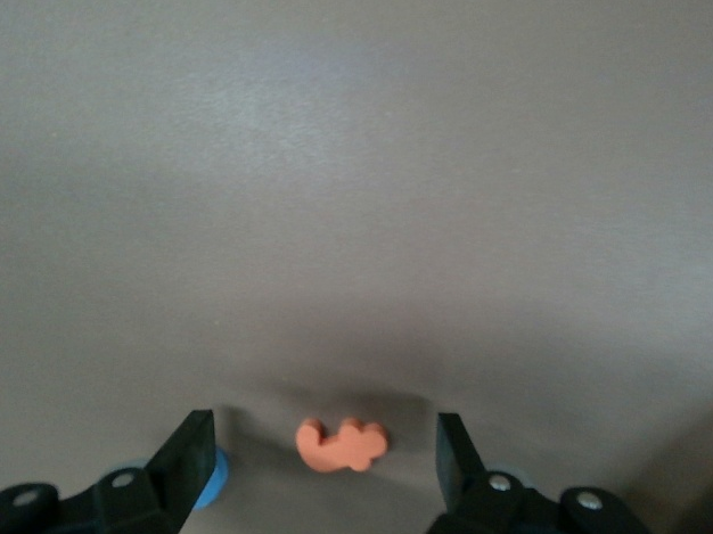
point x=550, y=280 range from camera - 0.154 m
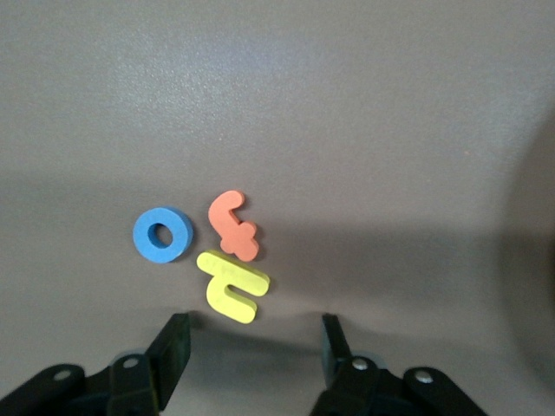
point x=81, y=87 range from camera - 0.151 m
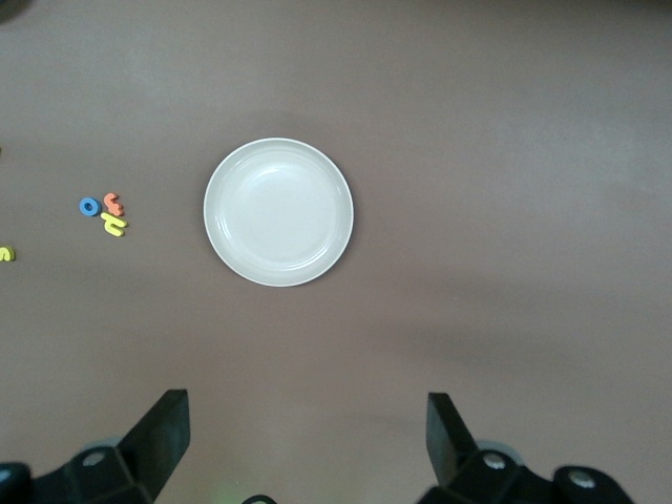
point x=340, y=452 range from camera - 0.638 m
